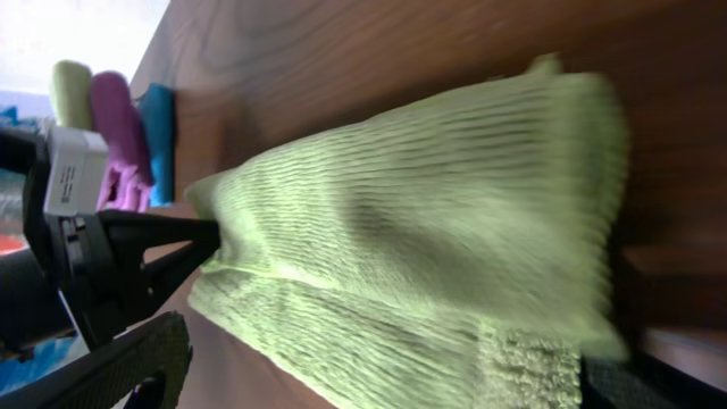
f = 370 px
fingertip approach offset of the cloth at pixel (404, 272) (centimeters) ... 2.0
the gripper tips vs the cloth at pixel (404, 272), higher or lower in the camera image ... lower
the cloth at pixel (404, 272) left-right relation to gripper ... right
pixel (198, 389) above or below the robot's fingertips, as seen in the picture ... below
